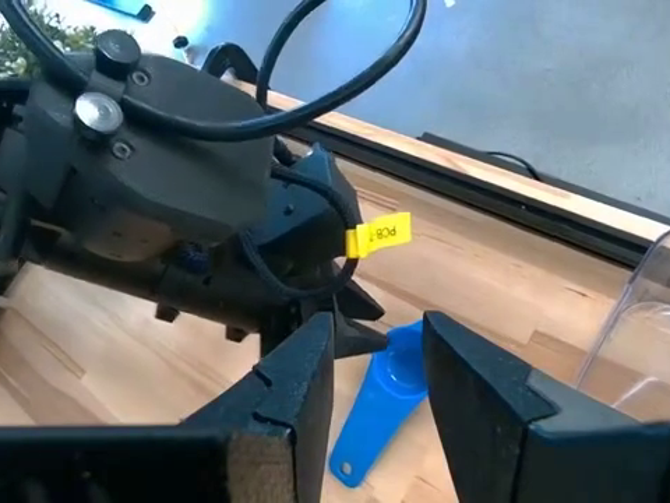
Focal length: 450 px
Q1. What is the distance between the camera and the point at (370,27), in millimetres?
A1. About 1665 millimetres.

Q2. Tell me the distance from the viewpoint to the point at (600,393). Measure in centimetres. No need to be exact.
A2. About 31 centimetres.

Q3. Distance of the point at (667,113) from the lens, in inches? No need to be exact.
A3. About 48 inches.

